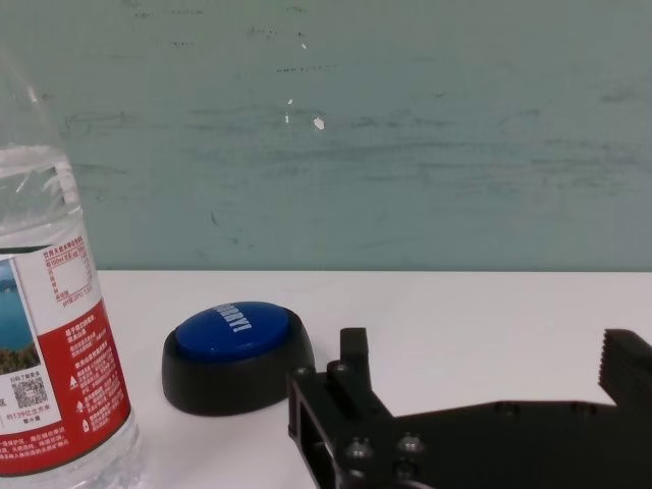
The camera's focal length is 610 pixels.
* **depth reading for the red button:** red button not visible
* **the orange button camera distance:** not found
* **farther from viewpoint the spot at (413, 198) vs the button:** the spot at (413, 198)
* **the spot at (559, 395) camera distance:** 32 cm
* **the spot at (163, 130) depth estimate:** 52 cm
